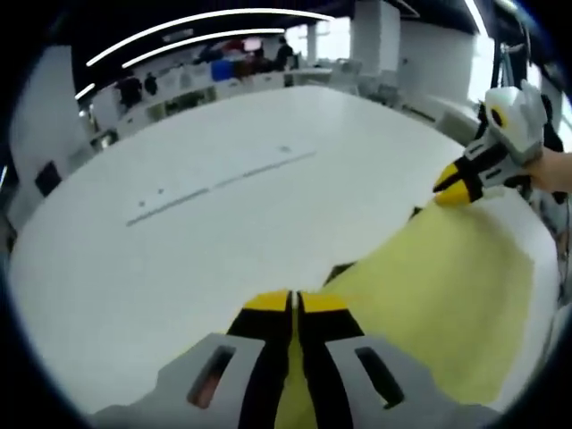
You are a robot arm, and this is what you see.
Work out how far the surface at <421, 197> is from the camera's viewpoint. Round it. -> about 20 centimetres
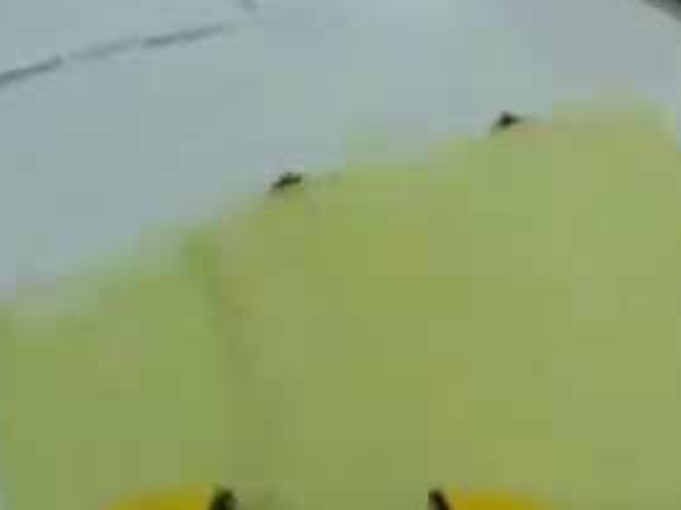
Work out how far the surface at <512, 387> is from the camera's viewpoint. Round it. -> about 15 centimetres
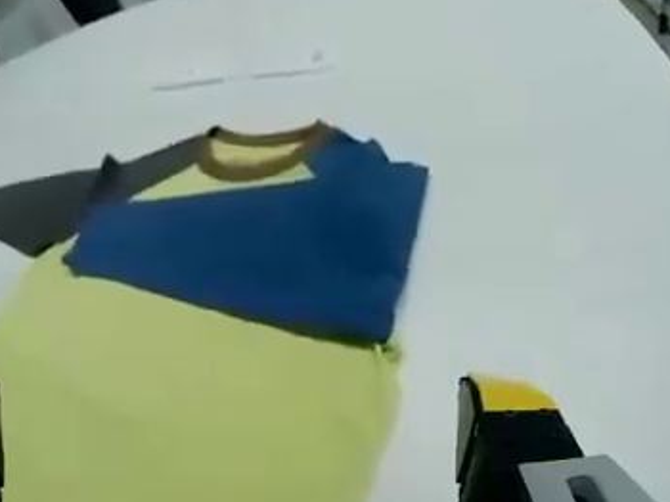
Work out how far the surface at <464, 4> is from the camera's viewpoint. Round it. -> about 50 centimetres
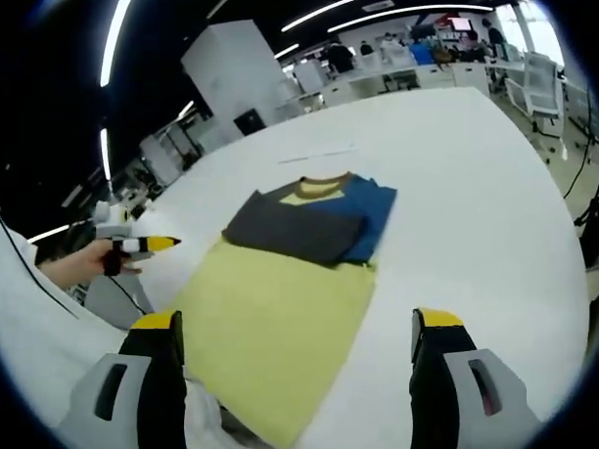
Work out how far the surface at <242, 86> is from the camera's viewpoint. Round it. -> about 261 centimetres
